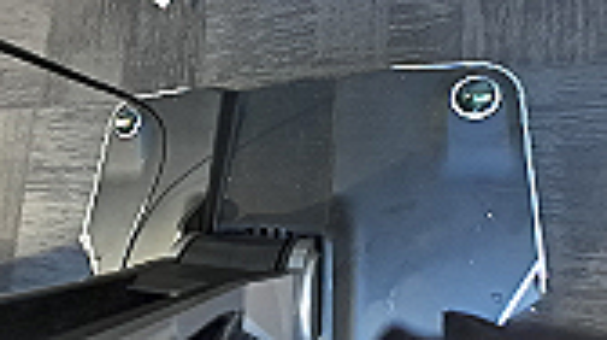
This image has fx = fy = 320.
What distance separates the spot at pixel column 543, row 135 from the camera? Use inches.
15.0 inches

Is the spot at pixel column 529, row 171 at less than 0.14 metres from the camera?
no

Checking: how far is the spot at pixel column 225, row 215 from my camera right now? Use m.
0.475 metres

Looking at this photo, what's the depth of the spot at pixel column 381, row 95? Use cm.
43.2 centimetres

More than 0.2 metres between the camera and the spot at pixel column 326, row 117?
yes

